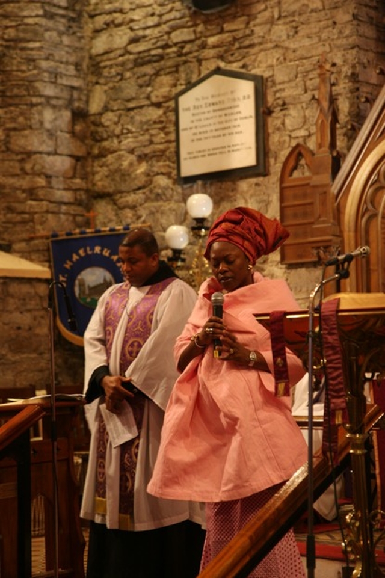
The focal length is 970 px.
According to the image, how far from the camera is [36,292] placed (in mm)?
9438

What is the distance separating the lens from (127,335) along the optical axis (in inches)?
189

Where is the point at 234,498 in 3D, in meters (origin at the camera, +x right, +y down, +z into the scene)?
(0.14, 0.69, 3.17)

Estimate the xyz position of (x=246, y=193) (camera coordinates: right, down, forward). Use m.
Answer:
(0.49, -0.87, 8.86)

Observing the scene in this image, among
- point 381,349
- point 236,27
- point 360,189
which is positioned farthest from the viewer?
point 236,27

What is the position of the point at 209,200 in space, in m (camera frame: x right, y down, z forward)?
(0.15, -0.77, 8.41)

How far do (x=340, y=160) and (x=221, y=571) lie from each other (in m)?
5.73

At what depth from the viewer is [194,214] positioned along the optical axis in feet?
27.5

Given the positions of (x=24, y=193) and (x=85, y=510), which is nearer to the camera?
(x=85, y=510)

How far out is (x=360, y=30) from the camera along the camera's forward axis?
8.33 metres

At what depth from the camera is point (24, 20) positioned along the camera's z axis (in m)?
9.78

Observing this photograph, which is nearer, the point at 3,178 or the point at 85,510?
the point at 85,510

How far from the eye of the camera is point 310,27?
28.1ft

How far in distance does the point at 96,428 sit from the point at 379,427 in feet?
5.96

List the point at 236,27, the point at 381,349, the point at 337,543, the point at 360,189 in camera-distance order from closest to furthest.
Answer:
1. the point at 381,349
2. the point at 337,543
3. the point at 360,189
4. the point at 236,27

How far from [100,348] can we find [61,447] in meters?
0.52

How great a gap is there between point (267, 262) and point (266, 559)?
18.1 ft

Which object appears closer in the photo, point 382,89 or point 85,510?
point 85,510

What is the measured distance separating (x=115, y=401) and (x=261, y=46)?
521 centimetres

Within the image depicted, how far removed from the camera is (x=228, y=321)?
336 centimetres

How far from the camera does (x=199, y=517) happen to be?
15.2 feet

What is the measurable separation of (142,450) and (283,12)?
5.40m

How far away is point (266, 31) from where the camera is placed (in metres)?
8.89
